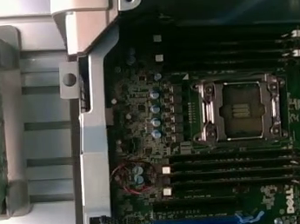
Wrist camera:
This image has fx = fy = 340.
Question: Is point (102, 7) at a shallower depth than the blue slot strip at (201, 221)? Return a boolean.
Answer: true

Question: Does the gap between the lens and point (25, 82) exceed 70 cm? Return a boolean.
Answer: false

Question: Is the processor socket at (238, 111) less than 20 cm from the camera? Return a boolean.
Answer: false

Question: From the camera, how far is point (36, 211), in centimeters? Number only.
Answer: 36.3

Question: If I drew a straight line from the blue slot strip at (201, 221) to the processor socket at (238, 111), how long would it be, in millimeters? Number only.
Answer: 122

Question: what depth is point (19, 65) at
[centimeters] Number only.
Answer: 36.0

